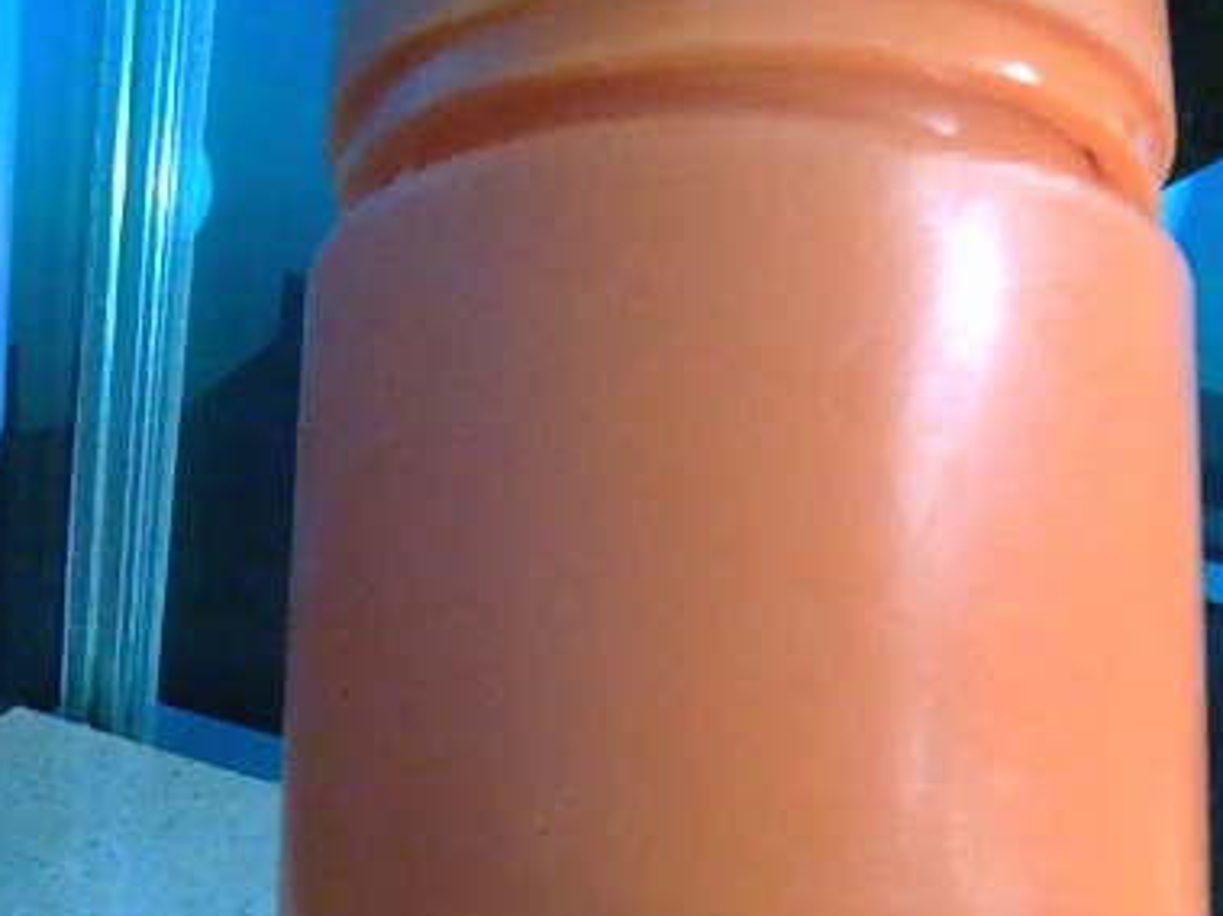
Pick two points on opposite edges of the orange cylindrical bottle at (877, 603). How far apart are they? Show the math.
True size ≈ 4.4 cm
Edges: (295, 603), (1198, 603)
Size in pixels = 1198 - 295 = 903 px
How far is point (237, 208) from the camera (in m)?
0.655
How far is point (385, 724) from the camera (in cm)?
5.4
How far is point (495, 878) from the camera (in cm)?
5.1
